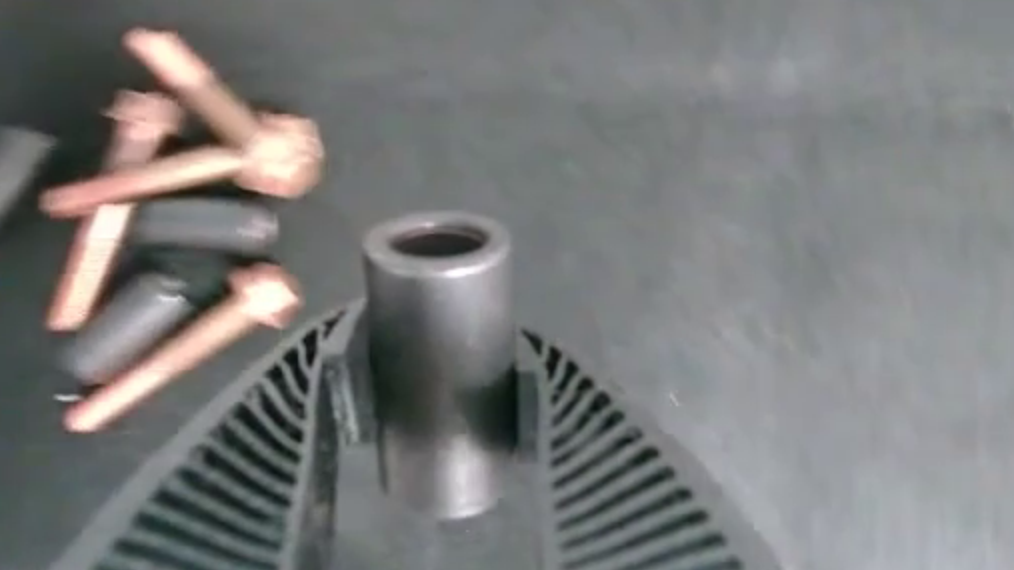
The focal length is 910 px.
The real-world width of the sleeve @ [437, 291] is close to 2.0 cm.
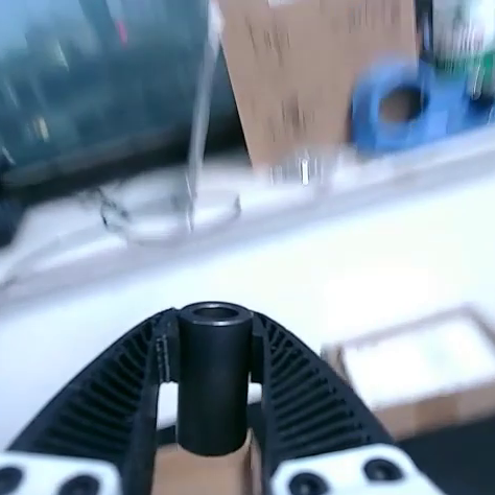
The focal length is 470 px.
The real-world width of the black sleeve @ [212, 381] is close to 1.9 cm.
